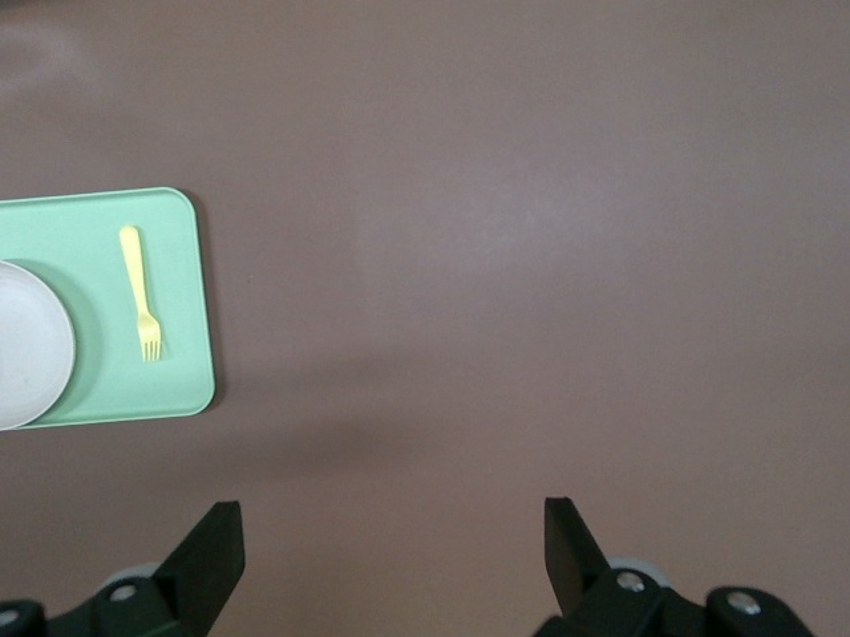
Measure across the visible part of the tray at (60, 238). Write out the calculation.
Actual size ≈ 26.6 cm
Opposite edges: (93, 194), (118, 419)
Size in the image = √((118 - 93)² + (419 - 194)²) = 226 px
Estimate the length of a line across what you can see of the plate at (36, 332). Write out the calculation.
Actual size ≈ 16.4 cm
Opposite edges: (37, 278), (37, 417)
Size in the image = 417 - 278 = 139 px
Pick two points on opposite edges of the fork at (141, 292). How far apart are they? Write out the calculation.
Actual size ≈ 15.8 cm
Opposite edges: (129, 225), (154, 360)
Size in the image = √((154 - 129)² + (360 - 225)²) = 137 px
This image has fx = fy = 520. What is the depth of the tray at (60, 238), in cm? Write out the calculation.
Distance from the camera = focal length × actual size / size in the image = 520 × 26.6 / 226 = 61.2 cm
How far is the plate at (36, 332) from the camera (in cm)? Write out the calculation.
Distance from the camera = focal length × actual size / size in the image = 520 × 16.4 / 139 = 61.4 cm
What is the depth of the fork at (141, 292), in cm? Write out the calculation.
Distance from the camera = focal length × actual size / size in the image = 520 × 15.8 / 137 = 60.0 cm
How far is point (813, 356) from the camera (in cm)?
59.7
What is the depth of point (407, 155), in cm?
58.2
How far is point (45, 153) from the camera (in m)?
0.585
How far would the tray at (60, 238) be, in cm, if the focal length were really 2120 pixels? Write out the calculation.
Distance from the camera = focal length × actual size / size in the image = 2120 × 26.6 / 226 = 249.5 cm
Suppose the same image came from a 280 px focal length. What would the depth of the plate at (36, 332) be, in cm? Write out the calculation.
Distance from the camera = focal length × actual size / size in the image = 280 × 16.4 / 139 = 33.0 cm
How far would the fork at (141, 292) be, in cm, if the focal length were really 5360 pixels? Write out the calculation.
Distance from the camera = focal length × actual size / size in the image = 5360 × 15.8 / 137 = 618.2 cm
